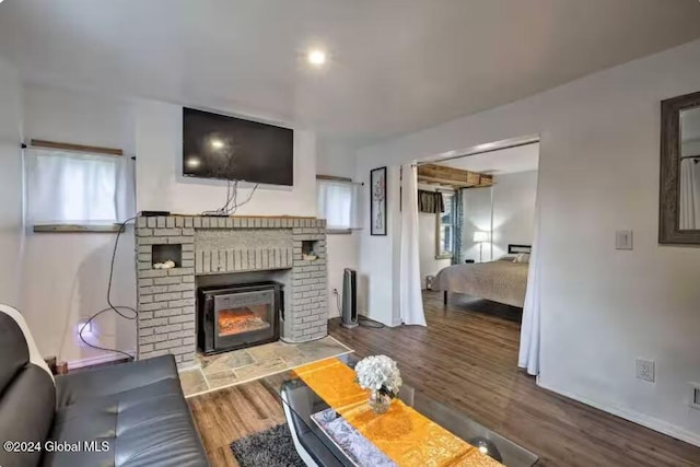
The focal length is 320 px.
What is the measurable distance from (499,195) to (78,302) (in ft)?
22.1

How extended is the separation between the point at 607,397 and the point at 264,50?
3.20 metres

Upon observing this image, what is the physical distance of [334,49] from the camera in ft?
6.48

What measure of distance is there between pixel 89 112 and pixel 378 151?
2963 mm

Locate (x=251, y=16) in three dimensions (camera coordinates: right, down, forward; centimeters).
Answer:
(-51, -112, 167)

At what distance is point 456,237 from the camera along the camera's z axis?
704cm

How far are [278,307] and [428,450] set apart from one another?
7.80 ft

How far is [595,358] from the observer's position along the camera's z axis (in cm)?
226

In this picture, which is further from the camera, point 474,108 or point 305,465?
point 474,108

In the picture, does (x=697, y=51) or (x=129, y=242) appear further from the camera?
(x=129, y=242)

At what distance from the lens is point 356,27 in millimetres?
1759

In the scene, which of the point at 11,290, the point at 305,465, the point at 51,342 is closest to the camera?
the point at 305,465

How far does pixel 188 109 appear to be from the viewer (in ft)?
9.42

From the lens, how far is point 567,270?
7.91 feet

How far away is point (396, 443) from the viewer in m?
1.35

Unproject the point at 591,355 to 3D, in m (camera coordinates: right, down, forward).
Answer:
(1.70, 0.86, 2.28)

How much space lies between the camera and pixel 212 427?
199 centimetres

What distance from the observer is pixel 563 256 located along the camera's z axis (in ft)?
7.98

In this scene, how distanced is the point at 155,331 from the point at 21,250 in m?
1.15

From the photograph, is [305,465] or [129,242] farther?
[129,242]

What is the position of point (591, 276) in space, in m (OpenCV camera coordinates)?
(1.70, 0.30, 2.28)

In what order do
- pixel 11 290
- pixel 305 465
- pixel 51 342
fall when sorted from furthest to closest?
1. pixel 51 342
2. pixel 11 290
3. pixel 305 465

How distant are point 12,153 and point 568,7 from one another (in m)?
3.56
